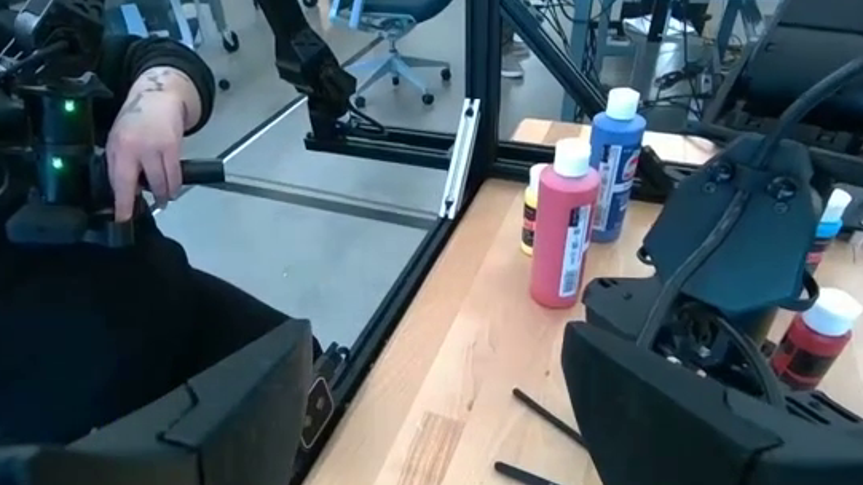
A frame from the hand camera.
Seen from the camera, the pink bottle near (568, 181) lies at a depth of 0.425 metres.
The side offset from the fingertips to the pink bottle near (568, 181) works out to 0.131 metres to the right.
